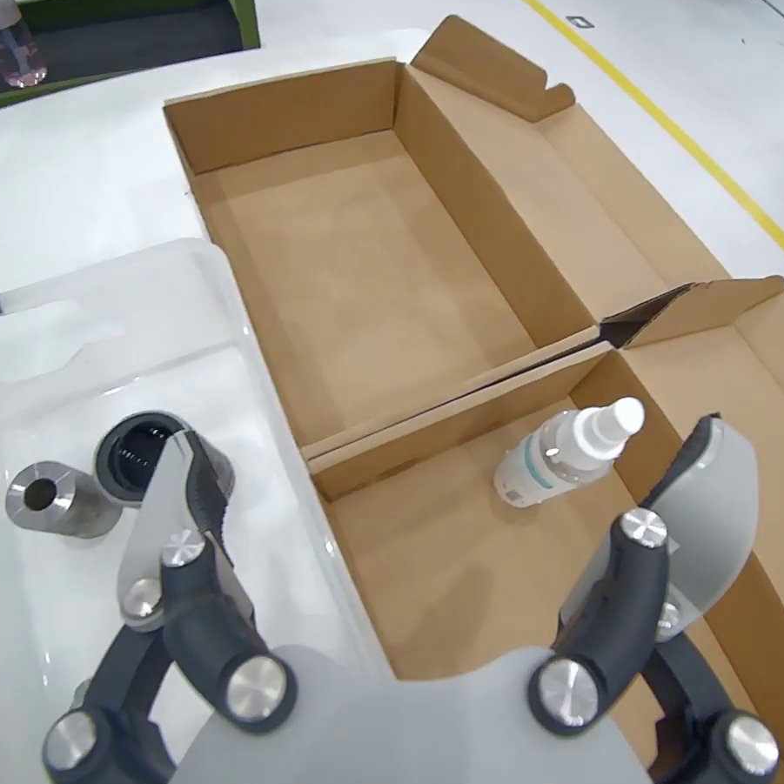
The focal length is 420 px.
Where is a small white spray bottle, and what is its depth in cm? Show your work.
Pixel: (564, 457)
Edges: (556, 414), (584, 485)
Size in the image = sqrt((584 - 556)^2 + (485 - 414)^2) = 76 px
Physical size: about 3.9 cm
Distance from the camera = focal length * physical size / size in the image = 420 * 3.9 / 76 = 21.6 cm
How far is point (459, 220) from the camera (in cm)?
38.0
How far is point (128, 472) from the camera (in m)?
0.220
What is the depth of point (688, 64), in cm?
189.6
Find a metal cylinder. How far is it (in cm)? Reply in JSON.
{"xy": [52, 504], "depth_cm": 21.8}
